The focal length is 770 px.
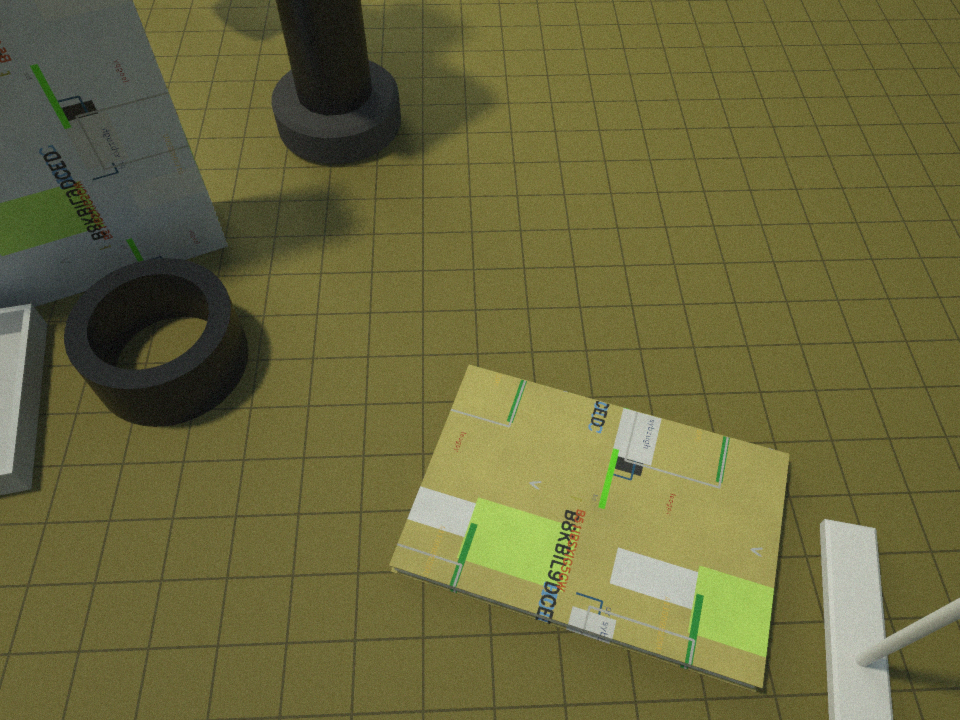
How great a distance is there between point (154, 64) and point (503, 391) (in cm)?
29.1

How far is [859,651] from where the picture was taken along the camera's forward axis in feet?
1.379

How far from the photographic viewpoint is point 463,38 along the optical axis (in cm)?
73.9

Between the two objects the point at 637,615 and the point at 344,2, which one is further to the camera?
the point at 344,2

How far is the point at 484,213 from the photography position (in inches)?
24.15

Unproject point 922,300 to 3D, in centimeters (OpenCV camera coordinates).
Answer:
(32.7, -4.4, 56.9)

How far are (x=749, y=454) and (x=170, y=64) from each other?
0.610 meters

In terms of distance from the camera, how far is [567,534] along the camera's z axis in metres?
0.455

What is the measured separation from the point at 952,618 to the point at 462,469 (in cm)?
26.3

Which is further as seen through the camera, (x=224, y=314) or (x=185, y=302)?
(x=185, y=302)

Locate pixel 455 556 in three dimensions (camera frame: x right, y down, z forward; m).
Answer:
(-0.014, 0.114, 0.447)

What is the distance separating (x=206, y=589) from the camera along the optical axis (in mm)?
448

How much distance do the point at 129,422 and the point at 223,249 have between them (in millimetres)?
155

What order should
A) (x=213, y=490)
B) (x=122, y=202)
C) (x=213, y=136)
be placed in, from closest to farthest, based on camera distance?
(x=213, y=490) < (x=122, y=202) < (x=213, y=136)

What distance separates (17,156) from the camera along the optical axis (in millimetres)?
464

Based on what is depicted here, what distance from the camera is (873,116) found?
0.682 m

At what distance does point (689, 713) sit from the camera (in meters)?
0.414
